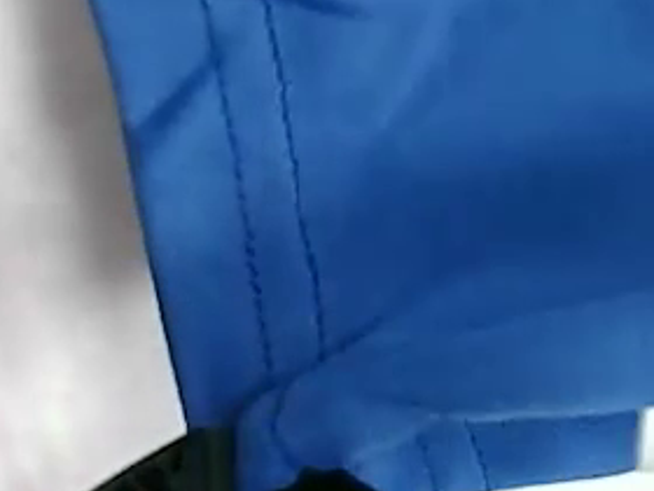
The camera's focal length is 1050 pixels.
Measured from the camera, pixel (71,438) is 6.5 inches away.
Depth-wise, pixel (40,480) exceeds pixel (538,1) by 0.9 inches.
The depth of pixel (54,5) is 5.7 inches.
